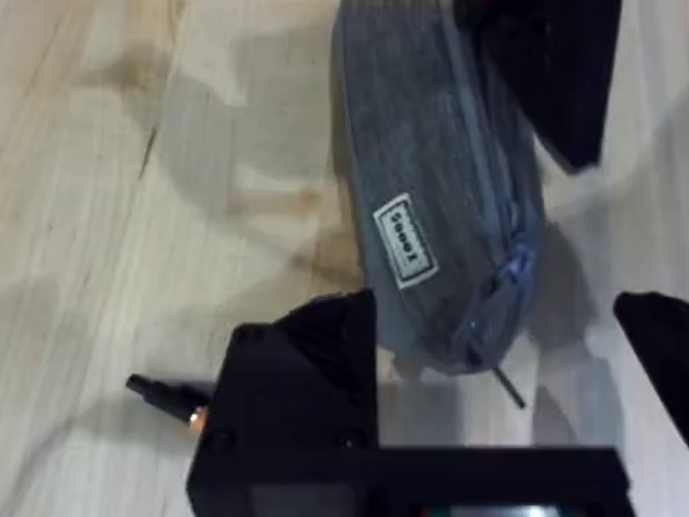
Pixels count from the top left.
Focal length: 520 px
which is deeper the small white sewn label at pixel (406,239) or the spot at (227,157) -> the spot at (227,157)
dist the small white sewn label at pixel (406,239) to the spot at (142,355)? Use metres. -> about 0.129 metres
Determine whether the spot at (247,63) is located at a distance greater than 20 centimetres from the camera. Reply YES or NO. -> YES
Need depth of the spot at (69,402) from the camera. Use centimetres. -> about 23.1 centimetres
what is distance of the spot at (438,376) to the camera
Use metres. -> about 0.246 metres
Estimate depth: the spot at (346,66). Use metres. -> about 0.253 metres
